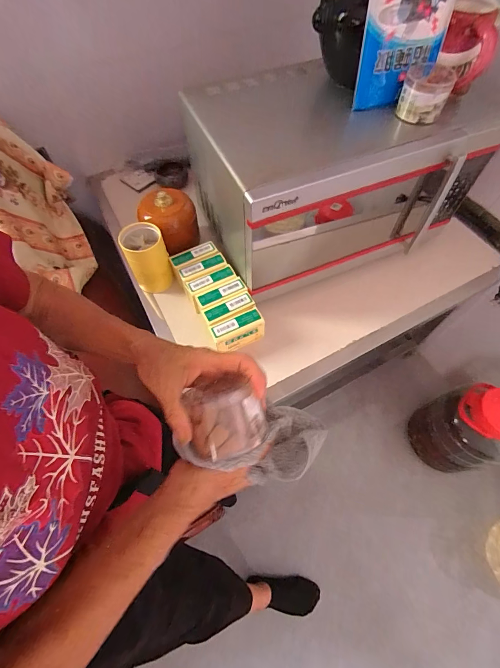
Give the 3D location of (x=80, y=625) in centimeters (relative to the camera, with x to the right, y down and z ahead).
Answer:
(-13.5, 23.1, 25.2)

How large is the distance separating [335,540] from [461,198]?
0.974 metres

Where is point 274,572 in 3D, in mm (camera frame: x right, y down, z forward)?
(71, 699, 927)

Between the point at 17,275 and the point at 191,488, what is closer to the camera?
the point at 191,488

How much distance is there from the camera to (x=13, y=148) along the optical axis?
0.658 metres

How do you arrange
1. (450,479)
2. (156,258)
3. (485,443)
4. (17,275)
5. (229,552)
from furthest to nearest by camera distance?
(450,479) > (229,552) > (485,443) > (156,258) > (17,275)

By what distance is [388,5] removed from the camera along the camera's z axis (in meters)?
0.474

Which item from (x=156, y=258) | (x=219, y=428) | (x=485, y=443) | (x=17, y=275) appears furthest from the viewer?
(x=485, y=443)

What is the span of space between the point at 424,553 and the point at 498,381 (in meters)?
0.574

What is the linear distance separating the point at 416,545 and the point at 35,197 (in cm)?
140.1

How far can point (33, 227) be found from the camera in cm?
68.1

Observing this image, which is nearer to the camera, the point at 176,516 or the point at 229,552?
the point at 176,516

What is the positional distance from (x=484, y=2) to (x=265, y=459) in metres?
0.822

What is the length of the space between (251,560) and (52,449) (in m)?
0.900

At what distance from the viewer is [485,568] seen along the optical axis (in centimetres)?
94.7

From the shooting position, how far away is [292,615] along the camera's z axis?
868 mm

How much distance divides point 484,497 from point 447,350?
0.485 meters

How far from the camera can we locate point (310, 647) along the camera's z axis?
826 millimetres

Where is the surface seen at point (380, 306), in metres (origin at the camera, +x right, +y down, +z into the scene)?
(0.291, -0.061, 0.706)

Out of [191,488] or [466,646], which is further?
[466,646]

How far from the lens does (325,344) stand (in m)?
0.665

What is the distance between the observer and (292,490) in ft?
3.356

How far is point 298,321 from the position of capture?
0.691 m
